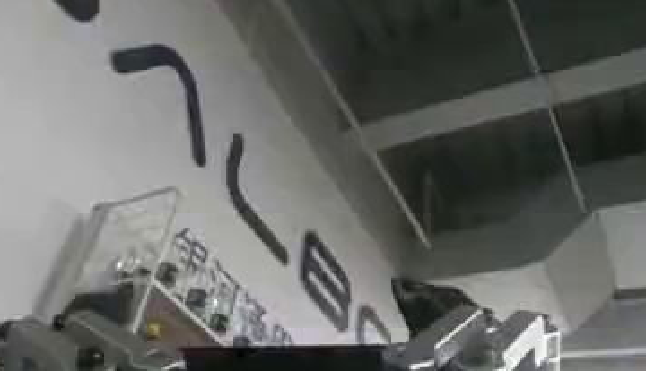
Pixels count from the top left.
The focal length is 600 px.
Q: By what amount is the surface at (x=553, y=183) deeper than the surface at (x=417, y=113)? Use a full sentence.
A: Measured from the camera, the surface at (x=553, y=183) sits behind the surface at (x=417, y=113) by 1.8 ft.
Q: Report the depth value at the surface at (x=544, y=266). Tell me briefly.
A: The scene depth at the surface at (x=544, y=266) is 9.3 ft.
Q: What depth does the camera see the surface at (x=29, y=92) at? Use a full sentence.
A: The distance from the camera to the surface at (x=29, y=92) comes out to 4.3 ft.
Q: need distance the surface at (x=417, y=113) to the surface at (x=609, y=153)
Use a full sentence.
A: distance from the surface at (x=417, y=113) to the surface at (x=609, y=153) is roughly 3.5 ft
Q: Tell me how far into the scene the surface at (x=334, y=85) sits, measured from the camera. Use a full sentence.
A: The z-distance from the camera to the surface at (x=334, y=85) is 8.7 ft.
